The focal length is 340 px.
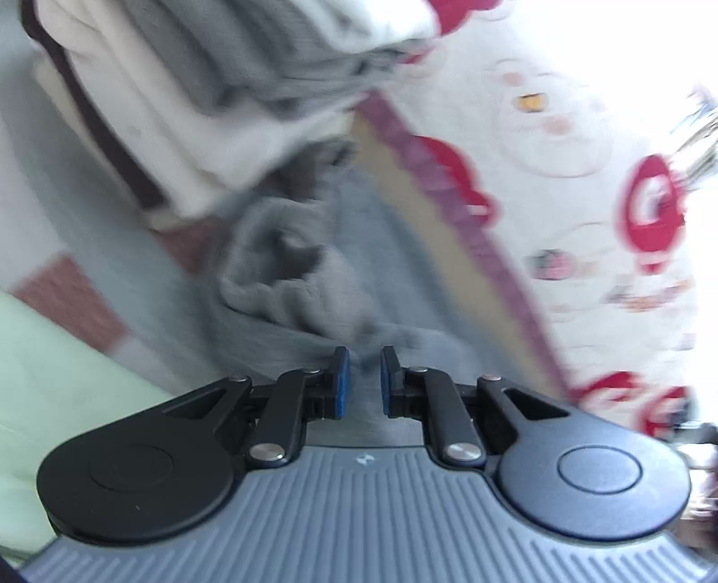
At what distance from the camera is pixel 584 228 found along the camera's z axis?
0.479 meters

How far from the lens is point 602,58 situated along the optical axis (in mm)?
331

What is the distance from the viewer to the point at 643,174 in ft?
1.292

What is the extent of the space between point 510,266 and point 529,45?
0.379m

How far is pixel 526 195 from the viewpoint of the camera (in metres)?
0.487

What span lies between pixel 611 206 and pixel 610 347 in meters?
0.290

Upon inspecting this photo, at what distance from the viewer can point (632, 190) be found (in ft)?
1.358

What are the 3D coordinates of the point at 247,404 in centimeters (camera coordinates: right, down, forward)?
(-3.4, 3.1, 8.9)

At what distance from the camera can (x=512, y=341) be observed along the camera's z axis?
608 mm

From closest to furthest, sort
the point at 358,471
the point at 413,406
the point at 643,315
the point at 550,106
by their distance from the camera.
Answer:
the point at 358,471 < the point at 413,406 < the point at 550,106 < the point at 643,315

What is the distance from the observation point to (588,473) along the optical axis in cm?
5.0

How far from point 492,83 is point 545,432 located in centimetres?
52.9

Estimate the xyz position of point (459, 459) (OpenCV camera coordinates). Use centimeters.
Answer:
(1.9, 3.3, 6.1)

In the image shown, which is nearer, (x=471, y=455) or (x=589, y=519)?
(x=589, y=519)

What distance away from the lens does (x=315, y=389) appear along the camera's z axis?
0.337ft

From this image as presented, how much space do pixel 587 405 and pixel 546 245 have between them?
1.328ft

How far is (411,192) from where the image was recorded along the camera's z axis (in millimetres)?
533

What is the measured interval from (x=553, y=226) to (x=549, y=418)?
51.8 centimetres

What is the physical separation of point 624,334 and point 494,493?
693 millimetres

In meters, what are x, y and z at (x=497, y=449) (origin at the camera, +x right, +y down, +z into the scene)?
(0.033, 0.039, 0.075)

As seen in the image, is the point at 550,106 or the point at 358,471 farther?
the point at 550,106

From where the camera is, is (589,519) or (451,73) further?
(451,73)

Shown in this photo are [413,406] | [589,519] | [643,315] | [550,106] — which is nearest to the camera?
[589,519]
